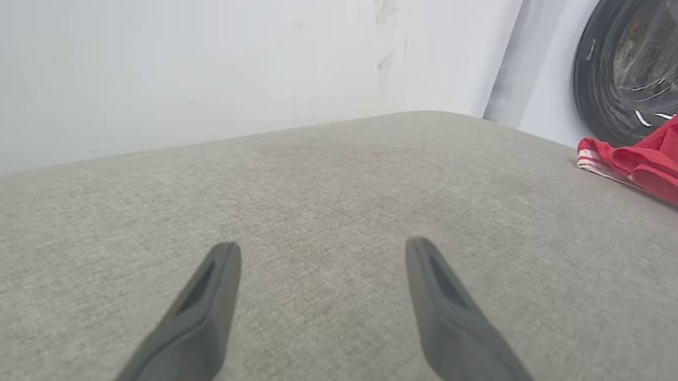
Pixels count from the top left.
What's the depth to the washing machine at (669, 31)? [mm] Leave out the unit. 917
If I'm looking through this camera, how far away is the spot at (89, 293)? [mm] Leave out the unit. 144
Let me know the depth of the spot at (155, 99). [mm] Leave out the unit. 461
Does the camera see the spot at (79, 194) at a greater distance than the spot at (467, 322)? yes
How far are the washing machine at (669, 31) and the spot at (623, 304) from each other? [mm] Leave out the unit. 1033
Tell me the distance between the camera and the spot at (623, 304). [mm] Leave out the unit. 182
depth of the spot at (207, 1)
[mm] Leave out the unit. 464
